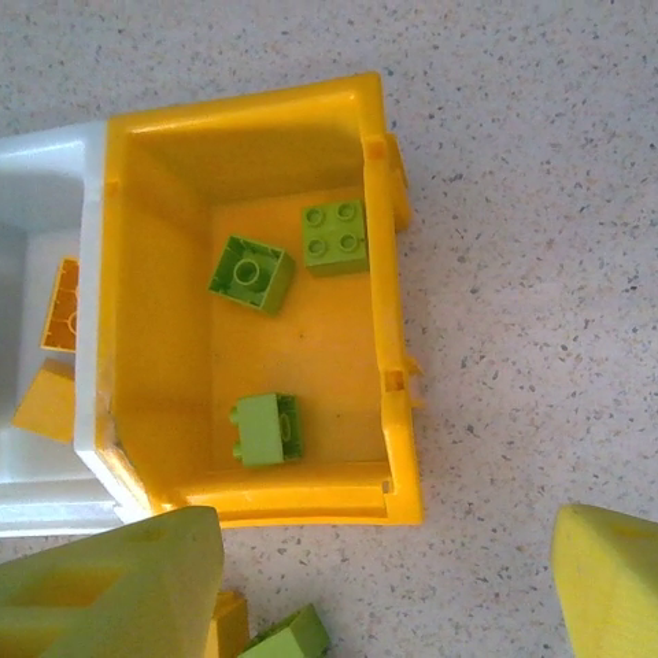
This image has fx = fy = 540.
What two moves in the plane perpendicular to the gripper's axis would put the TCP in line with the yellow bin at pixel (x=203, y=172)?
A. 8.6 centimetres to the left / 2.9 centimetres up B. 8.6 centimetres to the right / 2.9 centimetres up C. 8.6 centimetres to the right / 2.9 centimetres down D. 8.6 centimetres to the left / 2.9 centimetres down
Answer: A
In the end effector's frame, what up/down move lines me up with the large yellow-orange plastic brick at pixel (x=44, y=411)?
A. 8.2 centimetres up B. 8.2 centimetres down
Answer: B
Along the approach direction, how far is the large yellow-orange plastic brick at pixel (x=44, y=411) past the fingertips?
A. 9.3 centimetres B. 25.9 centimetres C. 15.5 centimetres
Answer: C
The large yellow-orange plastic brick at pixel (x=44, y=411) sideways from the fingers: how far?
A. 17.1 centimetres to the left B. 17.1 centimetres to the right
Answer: A
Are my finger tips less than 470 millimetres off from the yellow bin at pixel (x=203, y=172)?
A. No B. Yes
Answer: B
